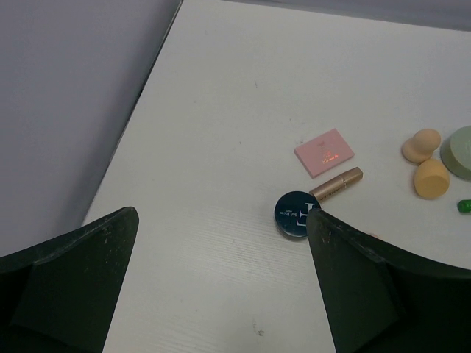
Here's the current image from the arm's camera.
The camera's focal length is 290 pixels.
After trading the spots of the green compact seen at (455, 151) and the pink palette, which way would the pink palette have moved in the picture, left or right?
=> right
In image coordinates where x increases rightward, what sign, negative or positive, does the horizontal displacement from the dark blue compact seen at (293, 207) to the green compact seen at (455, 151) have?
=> positive
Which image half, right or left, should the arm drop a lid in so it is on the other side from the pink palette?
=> left
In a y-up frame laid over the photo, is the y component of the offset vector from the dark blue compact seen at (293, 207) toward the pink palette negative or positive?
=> positive
